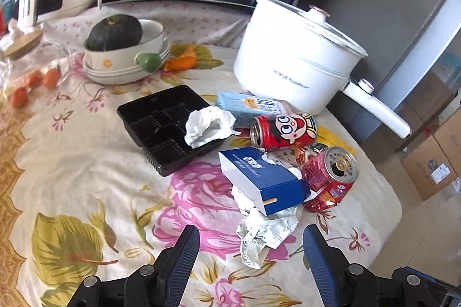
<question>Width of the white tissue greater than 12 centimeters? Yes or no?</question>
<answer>no</answer>
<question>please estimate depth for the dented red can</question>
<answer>21.1 centimeters</answer>
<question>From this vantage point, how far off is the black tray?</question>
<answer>23.4 centimeters</answer>
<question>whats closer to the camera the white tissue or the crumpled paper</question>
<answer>the crumpled paper</answer>
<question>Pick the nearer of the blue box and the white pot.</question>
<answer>the blue box</answer>
